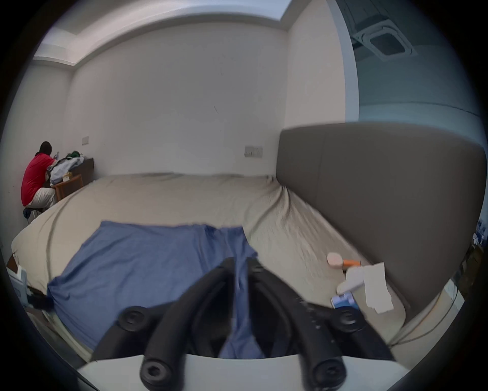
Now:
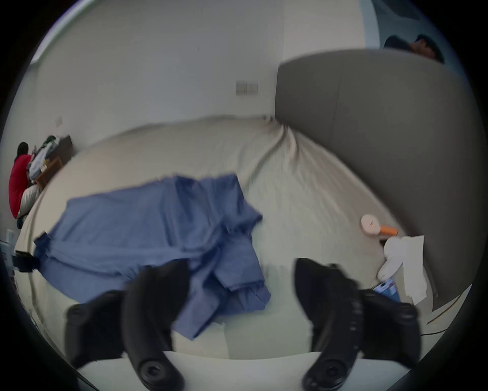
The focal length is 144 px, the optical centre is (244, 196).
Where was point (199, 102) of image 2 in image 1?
[213, 160]
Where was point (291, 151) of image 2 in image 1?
[283, 210]
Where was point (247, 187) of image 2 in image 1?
[250, 236]
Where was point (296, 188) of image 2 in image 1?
[282, 237]
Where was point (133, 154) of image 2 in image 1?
[161, 199]
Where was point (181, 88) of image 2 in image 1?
[200, 146]
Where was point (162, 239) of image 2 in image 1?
[196, 261]
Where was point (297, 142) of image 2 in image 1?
[290, 201]
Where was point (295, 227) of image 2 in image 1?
[278, 261]
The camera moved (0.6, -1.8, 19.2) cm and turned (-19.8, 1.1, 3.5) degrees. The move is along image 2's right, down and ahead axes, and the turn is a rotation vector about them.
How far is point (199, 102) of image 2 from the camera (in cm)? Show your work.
Same point in image 1: (213, 160)
Lens distortion: too large to triangulate
Estimated depth ~ 97.0 cm
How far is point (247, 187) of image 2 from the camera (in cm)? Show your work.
Same point in image 1: (250, 236)
Lens distortion: small
With the camera's turn undone = (250, 236) rotated by (19.8, -1.1, -3.5) degrees = (248, 185)
Disparity in y = 185 - 187 = -2 px, too small to triangulate
Estimated depth ~ 35.1 cm
